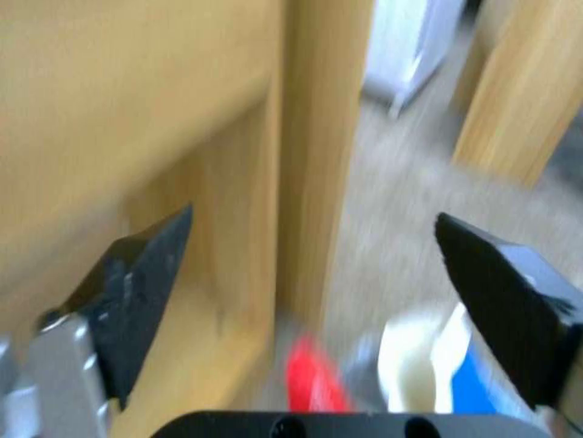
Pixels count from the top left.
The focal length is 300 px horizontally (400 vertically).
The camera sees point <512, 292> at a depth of 8.3 cm.
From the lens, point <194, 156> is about 42.4 cm away.
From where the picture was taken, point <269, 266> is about 44.7 cm away.
